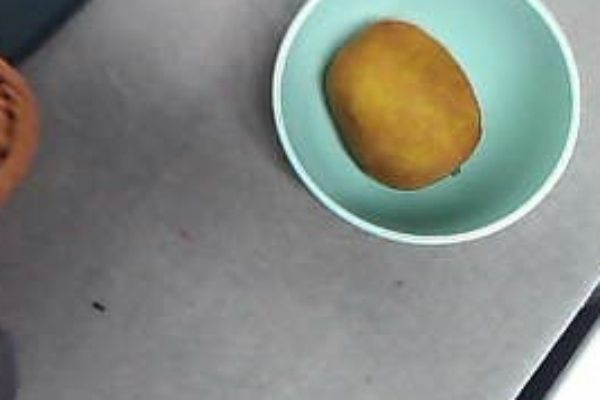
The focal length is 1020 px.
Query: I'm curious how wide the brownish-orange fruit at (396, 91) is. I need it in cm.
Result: 5.6 centimeters
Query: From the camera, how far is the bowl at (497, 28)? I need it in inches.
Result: 17.0 inches
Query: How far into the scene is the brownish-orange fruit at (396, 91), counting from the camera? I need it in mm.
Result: 406 millimeters
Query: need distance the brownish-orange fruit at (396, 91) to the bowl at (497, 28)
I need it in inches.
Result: 2.2 inches
